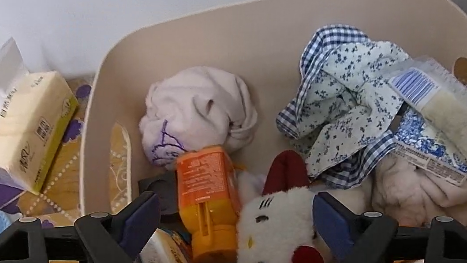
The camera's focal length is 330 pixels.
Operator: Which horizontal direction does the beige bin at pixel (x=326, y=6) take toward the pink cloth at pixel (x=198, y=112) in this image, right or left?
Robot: left
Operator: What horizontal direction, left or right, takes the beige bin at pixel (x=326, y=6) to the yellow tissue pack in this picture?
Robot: left
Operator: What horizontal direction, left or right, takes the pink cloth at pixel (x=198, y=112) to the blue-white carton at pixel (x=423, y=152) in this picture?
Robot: right
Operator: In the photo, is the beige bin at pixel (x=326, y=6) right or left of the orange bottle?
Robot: right
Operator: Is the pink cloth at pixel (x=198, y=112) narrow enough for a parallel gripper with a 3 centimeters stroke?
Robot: No
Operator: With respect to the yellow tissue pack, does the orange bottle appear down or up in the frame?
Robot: down
